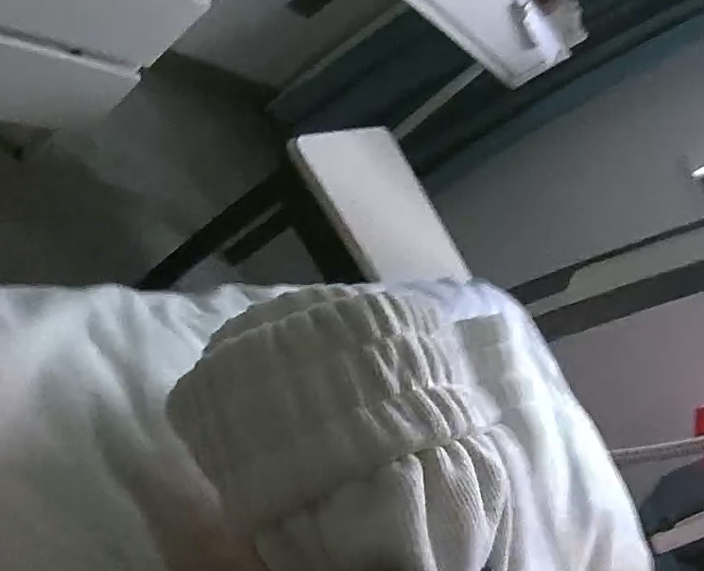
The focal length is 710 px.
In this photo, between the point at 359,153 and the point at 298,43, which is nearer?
the point at 359,153

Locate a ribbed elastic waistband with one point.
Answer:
(338, 406)

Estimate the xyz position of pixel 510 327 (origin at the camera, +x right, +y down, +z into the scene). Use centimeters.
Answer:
(12.8, 3.3, 55.9)

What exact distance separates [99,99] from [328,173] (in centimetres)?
41.2

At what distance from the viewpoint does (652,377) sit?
1.570m

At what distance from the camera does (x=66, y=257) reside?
118.1 centimetres

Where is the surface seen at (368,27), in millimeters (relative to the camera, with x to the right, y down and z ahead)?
(27, -699, 1816)

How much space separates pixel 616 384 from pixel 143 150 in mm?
1230

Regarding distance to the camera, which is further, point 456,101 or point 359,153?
point 456,101

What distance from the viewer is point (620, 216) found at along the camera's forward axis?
65.30 inches

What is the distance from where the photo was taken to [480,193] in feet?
6.025

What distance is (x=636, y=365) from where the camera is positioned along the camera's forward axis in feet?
5.229

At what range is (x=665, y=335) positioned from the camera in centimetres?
156.7

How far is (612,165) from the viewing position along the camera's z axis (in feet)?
5.495

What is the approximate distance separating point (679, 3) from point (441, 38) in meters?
0.606

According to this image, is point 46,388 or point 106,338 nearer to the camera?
point 46,388

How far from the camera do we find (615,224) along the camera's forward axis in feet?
5.457

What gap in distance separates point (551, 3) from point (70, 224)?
1.138 meters
